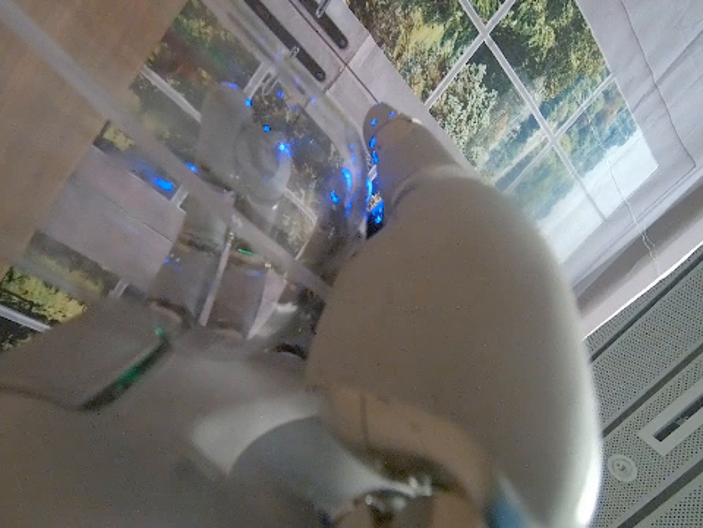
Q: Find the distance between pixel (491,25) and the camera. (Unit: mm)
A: 466 millimeters
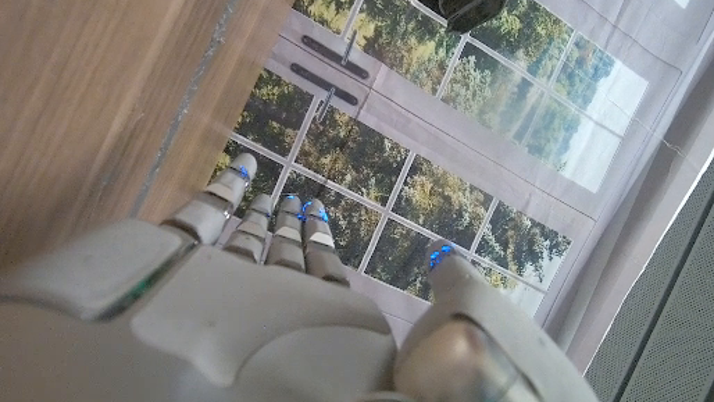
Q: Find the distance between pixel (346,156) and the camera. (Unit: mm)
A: 545 millimeters
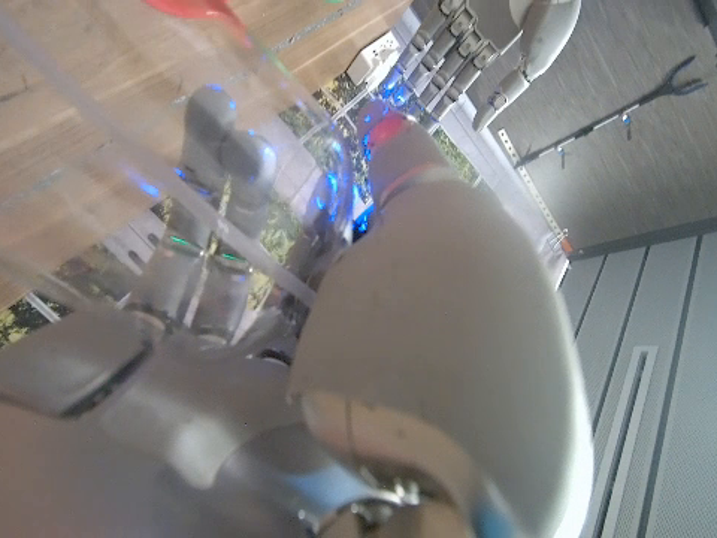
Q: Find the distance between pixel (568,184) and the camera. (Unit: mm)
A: 2239 millimeters
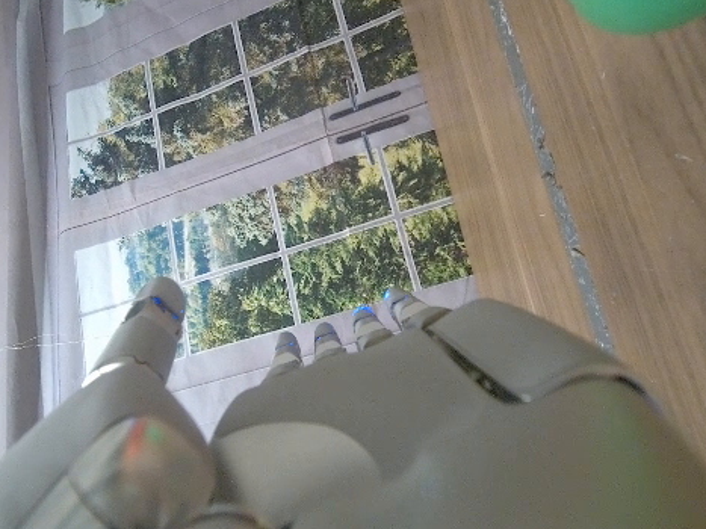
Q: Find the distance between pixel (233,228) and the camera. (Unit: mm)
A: 574 millimeters
